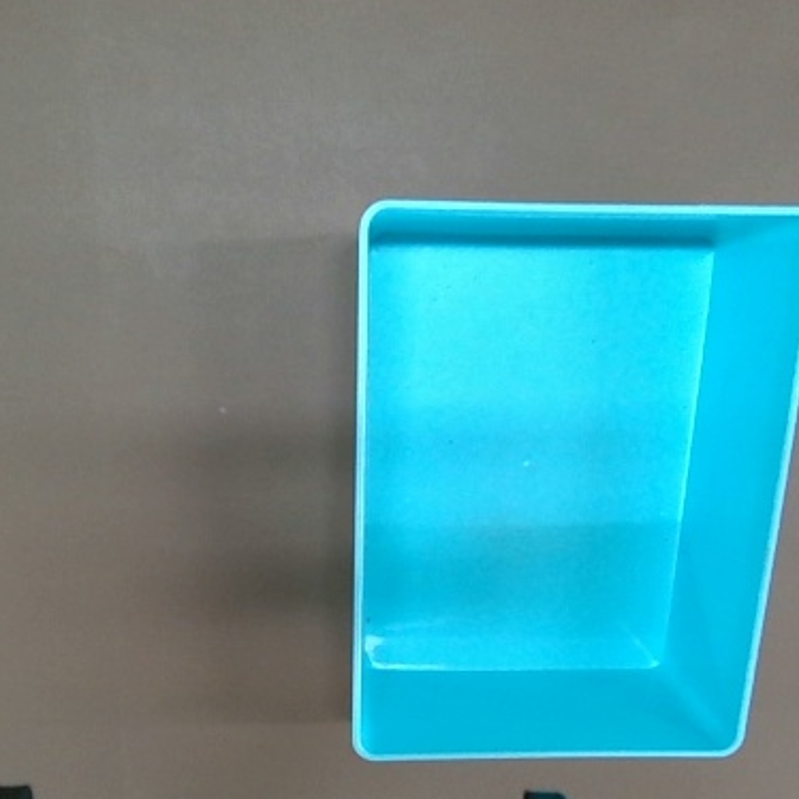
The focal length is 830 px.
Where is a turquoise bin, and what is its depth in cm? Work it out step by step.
Location: (580, 370)
Endpoints: (358, 478), (785, 485)
Span in pixels = √((785 - 358)² + (485 - 478)²) = 427 px
Actual span ≈ 25.6 cm
Depth = focal length · actual span / span in pixels = 830 · 25.6 / 427 = 49.8 cm
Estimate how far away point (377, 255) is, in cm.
51.7
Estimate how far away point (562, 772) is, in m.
0.620
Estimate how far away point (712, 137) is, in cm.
50.3
